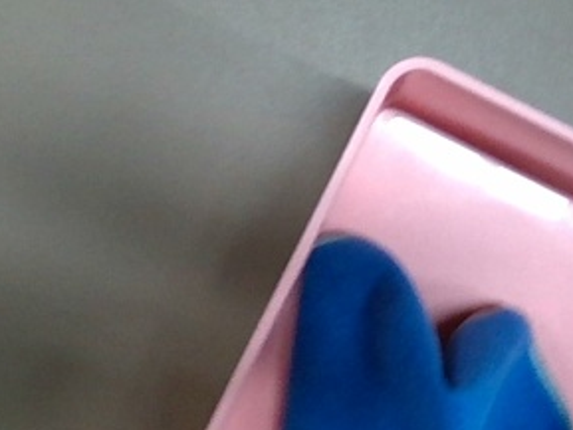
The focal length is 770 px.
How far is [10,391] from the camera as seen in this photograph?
378 millimetres

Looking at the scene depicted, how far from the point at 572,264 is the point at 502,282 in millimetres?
33

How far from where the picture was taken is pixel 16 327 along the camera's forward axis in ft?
1.227

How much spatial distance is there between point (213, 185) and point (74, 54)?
0.289 feet

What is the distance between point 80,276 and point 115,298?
0.066 feet

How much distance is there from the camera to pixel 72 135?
363 mm

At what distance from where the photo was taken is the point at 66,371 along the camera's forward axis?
376 millimetres

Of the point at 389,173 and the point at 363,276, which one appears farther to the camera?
the point at 389,173

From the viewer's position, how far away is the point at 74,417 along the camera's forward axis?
1.242 ft

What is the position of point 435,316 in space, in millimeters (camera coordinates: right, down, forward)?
(71, 49, 366)

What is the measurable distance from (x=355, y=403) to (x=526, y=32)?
182mm

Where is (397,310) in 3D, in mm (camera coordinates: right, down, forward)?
(46, 39, 316)

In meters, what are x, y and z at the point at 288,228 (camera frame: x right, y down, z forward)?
(0.001, 0.007, 0.364)

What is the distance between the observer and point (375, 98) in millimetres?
259

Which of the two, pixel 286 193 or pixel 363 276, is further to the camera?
pixel 286 193

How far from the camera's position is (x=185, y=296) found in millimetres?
370

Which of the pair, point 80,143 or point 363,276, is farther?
point 80,143

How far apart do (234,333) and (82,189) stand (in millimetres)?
101

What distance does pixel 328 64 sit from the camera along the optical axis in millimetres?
355

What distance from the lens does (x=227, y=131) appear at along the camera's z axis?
14.18 inches

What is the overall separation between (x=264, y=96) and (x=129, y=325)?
0.128m
